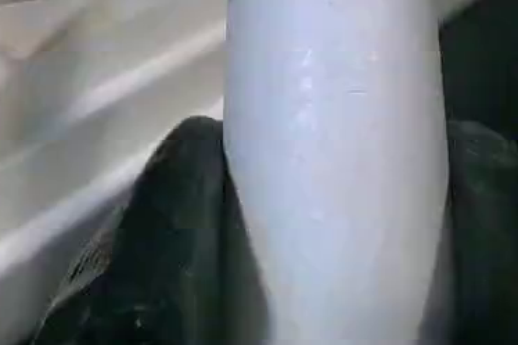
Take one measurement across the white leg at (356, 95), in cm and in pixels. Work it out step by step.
Actual span: about 3.7 cm
Edges: (225, 95), (442, 95)
Span in the image = 442 - 225 = 217 px
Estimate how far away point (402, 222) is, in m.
0.084
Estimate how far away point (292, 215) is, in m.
0.084
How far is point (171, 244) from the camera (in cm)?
7.2
